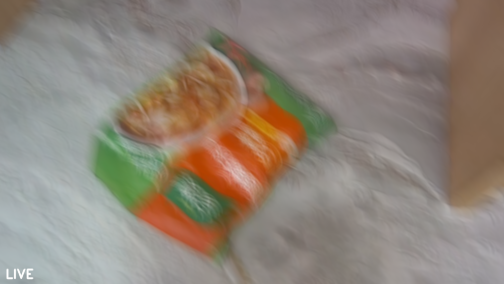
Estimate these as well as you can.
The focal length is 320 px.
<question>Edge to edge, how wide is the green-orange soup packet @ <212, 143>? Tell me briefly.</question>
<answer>Roughly 5.4 inches.</answer>
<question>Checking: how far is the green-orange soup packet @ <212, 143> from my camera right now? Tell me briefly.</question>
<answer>Somewhere near 8.5 inches.</answer>
